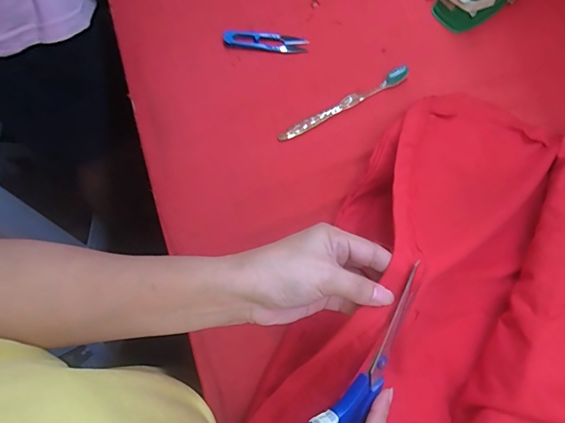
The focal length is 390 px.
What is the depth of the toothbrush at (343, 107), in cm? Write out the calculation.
Opposite edges: (277, 139), (409, 70)
Real size across the line of sight ~ 18.0 cm
Size in pixels = sqrt((409 - 277)**2 + (139 - 70)**2) = 149 px
Distance from the camera = focal length * real size / size in pixels = 390 * 18.0 / 149 = 47.1 cm
